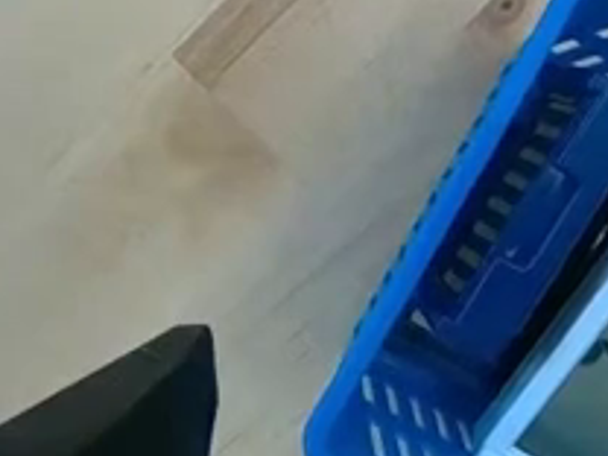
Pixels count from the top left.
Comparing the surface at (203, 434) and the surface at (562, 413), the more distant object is the surface at (562, 413).
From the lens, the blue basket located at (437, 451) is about 21.5 cm away.
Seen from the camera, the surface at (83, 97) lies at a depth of 22.6 cm.
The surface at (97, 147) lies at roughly 22.8 cm from the camera.
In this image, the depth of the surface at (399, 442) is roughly 20.8 cm.
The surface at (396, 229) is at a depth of 23.8 cm.
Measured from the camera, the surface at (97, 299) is 23.4 cm away.
